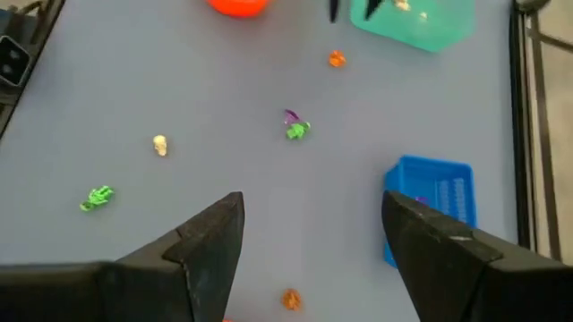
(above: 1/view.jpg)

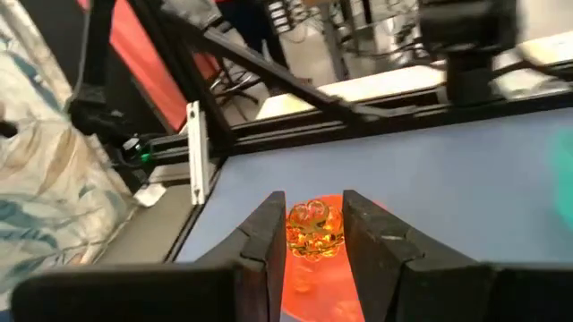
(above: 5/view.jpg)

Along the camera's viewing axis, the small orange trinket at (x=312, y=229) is 11 cm out.
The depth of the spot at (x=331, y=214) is 11 cm.
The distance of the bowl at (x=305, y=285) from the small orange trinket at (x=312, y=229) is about 18 cm.
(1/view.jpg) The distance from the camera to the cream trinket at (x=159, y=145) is 35 cm.
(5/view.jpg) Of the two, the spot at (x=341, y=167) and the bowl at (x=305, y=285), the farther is the spot at (x=341, y=167).
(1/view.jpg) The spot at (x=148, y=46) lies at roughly 39 cm from the camera.
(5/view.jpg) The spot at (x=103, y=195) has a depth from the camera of 174 cm.
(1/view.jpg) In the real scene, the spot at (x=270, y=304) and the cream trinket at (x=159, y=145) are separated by 23 cm, point to point.
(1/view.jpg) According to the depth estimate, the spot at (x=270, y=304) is 35 cm from the camera.
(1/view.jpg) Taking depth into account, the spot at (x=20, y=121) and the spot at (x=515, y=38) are 79 cm apart.
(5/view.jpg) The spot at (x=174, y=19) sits 38 cm from the camera.
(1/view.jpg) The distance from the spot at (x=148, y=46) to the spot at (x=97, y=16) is 8 cm.
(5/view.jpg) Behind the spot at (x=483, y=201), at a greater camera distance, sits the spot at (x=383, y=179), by 7 cm.
